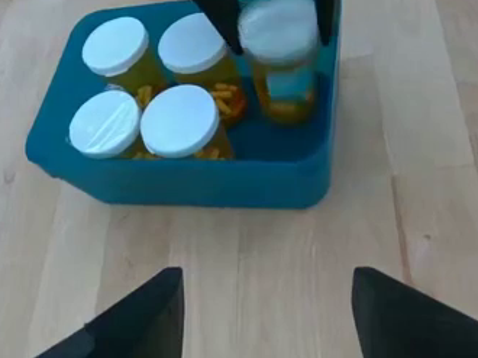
### To line the tool tip up with the white cap at pixel <181, 115>, do you move up or down in the image? Tell me briefly.
Up, in the image.

### How far left or right of the fingertips is the blue bin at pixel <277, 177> (centimetres)? Tell me briefly.
Estimate: 1.4 cm to the right.

### How much approach distance remains between the fingertips and the blue bin (centimetres)? Tell me briefly.
Estimated 13.6 cm.

